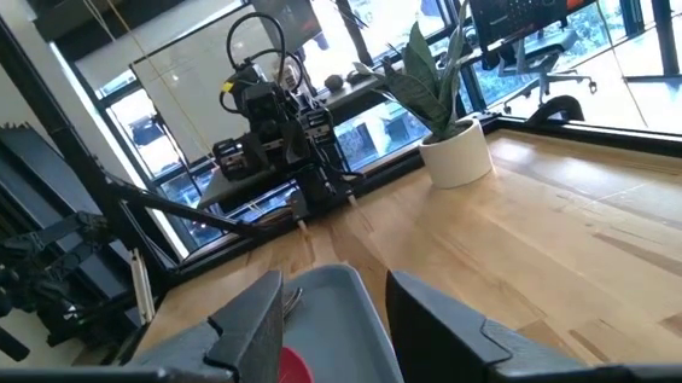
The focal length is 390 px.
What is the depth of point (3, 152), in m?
2.62
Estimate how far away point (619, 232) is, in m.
0.35
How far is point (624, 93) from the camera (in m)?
2.73
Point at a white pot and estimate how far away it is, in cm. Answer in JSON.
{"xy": [458, 158], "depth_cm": 58.1}
